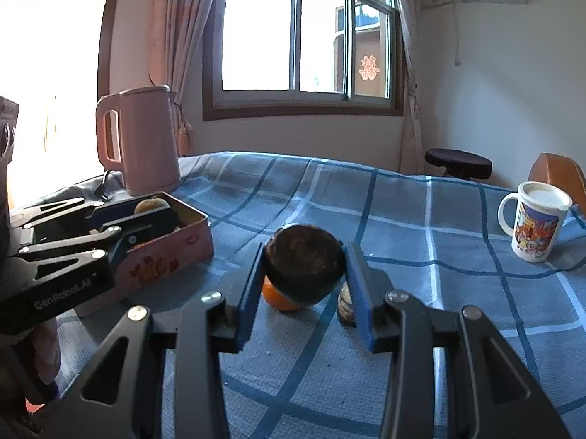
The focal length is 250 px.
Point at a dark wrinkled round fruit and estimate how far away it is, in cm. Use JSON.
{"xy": [304, 258], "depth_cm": 10.8}
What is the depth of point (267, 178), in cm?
48.5
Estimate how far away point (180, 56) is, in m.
0.93
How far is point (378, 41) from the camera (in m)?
2.05
